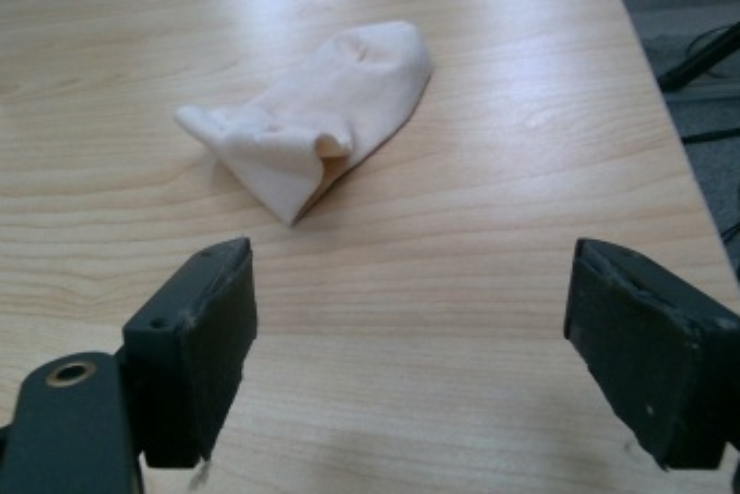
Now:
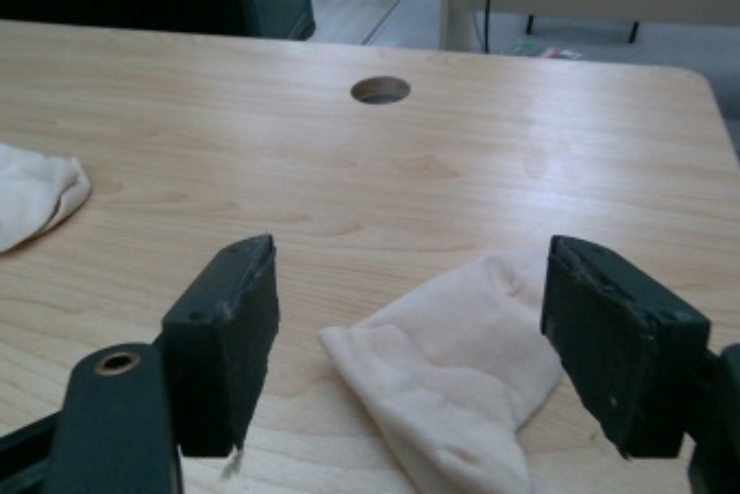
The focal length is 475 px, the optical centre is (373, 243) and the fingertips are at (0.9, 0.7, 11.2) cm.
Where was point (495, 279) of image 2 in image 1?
[343, 49]
